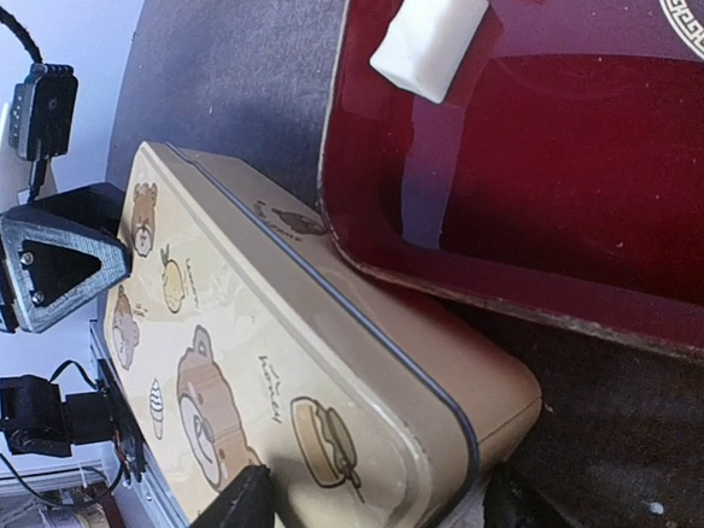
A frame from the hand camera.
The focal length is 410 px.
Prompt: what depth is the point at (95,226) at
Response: 0.221 m

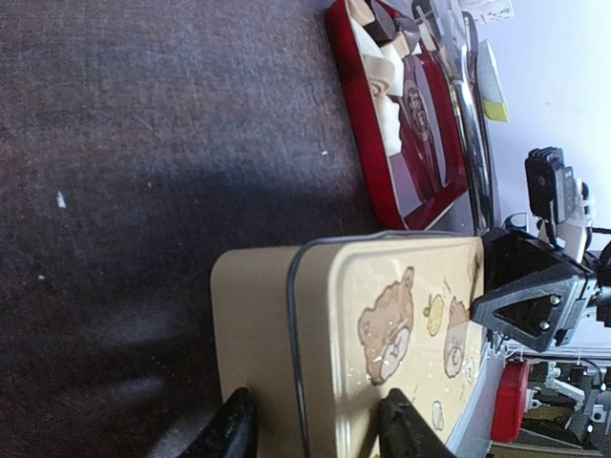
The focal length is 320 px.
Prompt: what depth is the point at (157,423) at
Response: 0.085 m

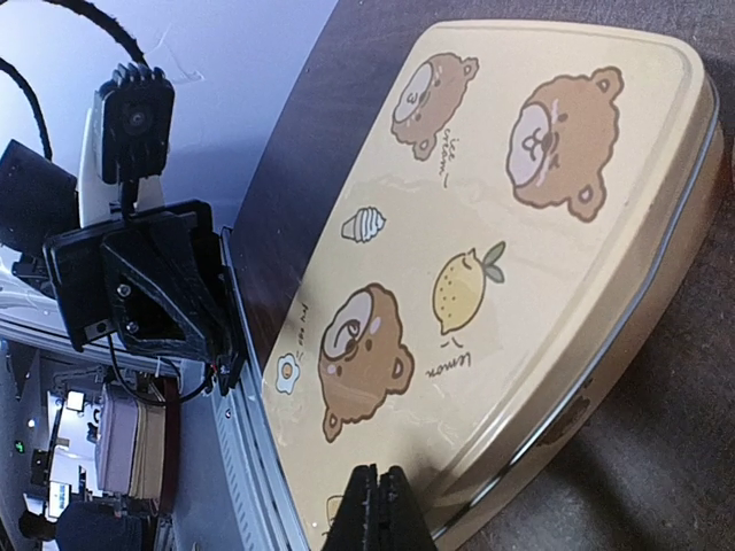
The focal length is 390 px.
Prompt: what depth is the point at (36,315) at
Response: 0.501 m

